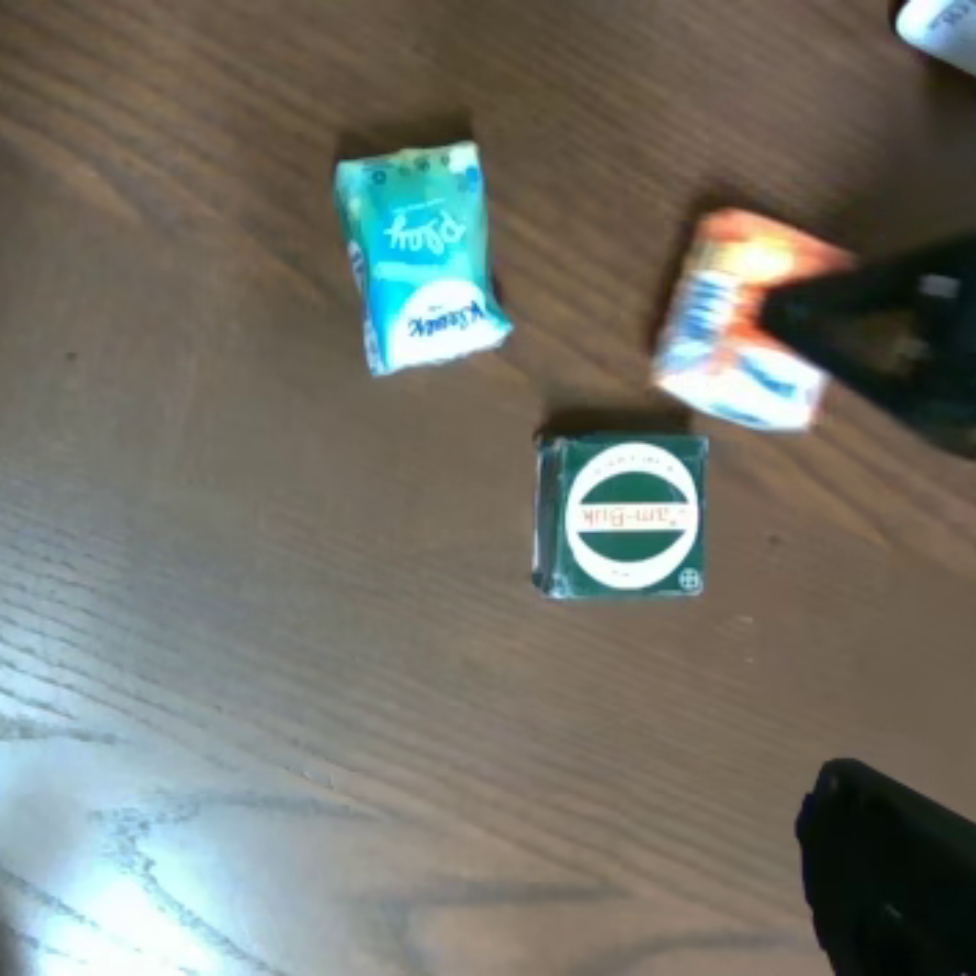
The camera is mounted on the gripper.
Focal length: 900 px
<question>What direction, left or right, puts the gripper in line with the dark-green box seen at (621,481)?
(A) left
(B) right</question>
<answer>(B) right</answer>
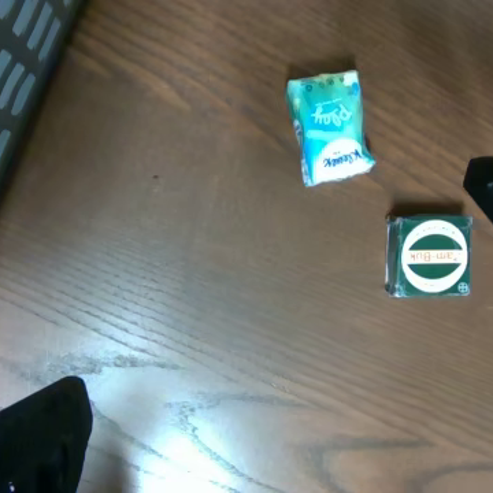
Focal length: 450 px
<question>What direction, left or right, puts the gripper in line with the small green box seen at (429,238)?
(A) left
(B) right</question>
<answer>(B) right</answer>
